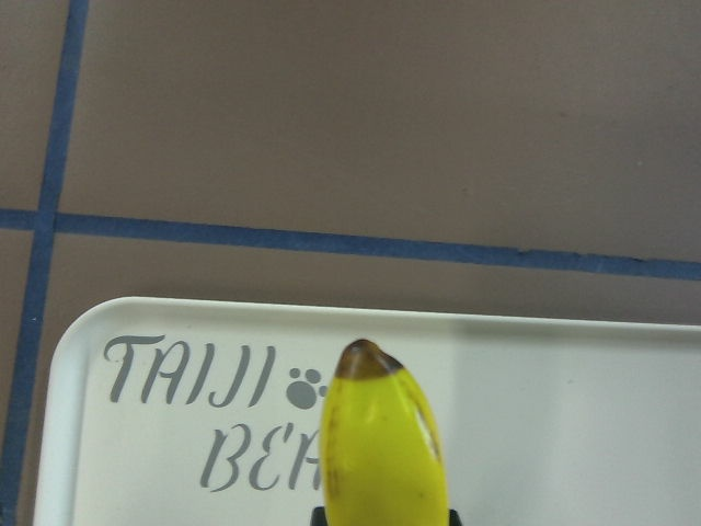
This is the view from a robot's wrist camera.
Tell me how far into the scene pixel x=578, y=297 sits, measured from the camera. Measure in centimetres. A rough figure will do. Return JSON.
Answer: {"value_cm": 26}
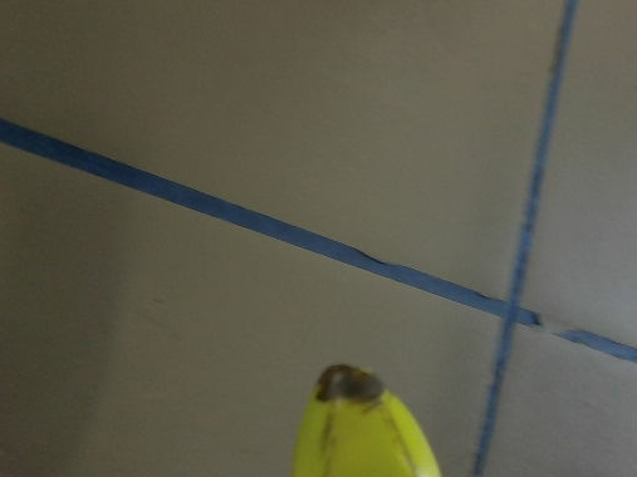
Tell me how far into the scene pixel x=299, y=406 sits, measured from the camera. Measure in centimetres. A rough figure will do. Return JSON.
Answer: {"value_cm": 32}
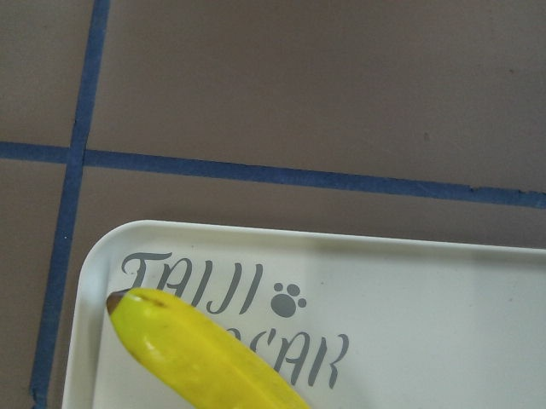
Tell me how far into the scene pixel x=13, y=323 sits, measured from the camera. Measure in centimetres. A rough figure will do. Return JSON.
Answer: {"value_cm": 22}
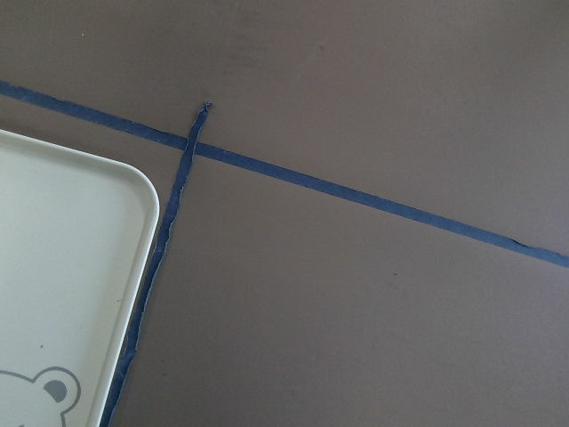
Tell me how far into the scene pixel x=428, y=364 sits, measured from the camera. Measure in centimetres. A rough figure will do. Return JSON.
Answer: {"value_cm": 35}
